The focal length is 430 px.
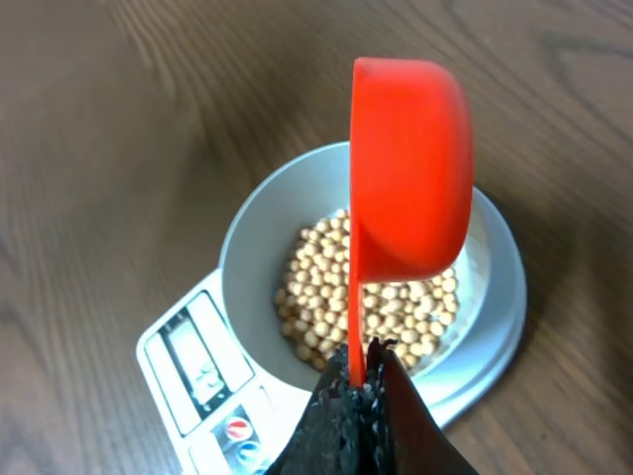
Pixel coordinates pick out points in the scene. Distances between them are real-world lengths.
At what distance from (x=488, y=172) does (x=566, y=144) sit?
0.053 meters

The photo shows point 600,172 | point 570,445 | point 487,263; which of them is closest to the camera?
point 487,263

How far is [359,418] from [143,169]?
1.160 ft

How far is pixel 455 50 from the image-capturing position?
0.330 m

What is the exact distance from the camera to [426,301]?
0.202 m

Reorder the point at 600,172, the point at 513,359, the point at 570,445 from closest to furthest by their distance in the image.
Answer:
the point at 570,445
the point at 513,359
the point at 600,172

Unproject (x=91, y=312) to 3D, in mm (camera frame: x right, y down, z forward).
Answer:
(-163, 54, 324)

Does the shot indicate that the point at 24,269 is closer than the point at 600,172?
No

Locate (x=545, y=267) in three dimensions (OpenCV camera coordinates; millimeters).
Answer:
(132, 17, 237)

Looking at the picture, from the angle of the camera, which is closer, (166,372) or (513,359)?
(513,359)

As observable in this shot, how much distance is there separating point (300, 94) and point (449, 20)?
5.47 inches

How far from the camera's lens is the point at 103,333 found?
31.2 centimetres

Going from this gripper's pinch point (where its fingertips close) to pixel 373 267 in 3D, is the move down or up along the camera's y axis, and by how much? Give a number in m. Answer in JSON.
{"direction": "up", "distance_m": 0.027}

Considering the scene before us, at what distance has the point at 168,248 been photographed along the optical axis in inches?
12.95

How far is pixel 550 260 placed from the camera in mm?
238

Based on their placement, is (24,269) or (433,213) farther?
(24,269)

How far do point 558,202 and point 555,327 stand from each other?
7.9cm

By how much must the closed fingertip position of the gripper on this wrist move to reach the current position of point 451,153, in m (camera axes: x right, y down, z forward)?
(0.023, -0.053, 0.000)

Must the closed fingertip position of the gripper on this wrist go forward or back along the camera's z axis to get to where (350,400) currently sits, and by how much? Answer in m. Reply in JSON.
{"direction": "back", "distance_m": 0.019}

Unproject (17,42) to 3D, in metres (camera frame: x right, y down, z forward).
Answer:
(-0.359, -0.235, 0.541)

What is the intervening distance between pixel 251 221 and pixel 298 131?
148 mm

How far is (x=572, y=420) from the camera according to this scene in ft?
0.662

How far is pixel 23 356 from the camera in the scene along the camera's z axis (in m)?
0.325

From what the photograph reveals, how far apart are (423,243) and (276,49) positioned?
35.1 cm

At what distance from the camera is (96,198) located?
0.377 meters

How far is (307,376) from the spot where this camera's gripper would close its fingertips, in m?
0.097

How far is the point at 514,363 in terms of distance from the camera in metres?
0.221
